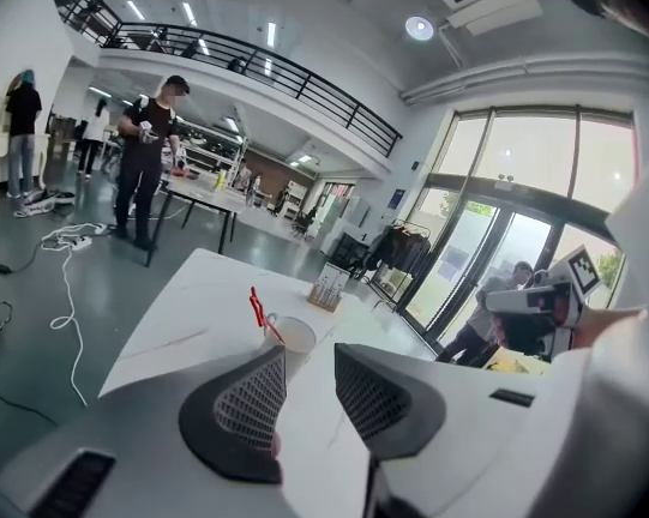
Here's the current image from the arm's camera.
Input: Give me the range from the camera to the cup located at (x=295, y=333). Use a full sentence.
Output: The camera sees the cup located at (x=295, y=333) at a depth of 0.30 m.
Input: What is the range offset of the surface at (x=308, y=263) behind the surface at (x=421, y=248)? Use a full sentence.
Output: From the camera, the surface at (x=308, y=263) is more distant than the surface at (x=421, y=248) by 0.58 m.
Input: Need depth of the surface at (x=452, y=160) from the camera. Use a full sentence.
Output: From where the picture was taken, the surface at (x=452, y=160) is about 3.01 m away.
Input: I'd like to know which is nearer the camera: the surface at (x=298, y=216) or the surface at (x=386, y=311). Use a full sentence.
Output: When the surface at (x=298, y=216) and the surface at (x=386, y=311) are compared by distance to the camera, the closer is the surface at (x=386, y=311).
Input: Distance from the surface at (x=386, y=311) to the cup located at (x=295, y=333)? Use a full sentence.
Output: The direct distance between the cup located at (x=295, y=333) and the surface at (x=386, y=311) works out to 3.04 m.
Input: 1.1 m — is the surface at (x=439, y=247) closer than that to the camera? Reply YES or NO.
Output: NO
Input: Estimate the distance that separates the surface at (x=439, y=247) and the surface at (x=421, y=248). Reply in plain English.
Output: Straight-line distance, the surface at (x=439, y=247) to the surface at (x=421, y=248): 0.37 m.
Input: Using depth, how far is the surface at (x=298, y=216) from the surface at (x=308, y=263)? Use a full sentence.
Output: Between the surface at (x=298, y=216) and the surface at (x=308, y=263), the distance is 2.46 m.
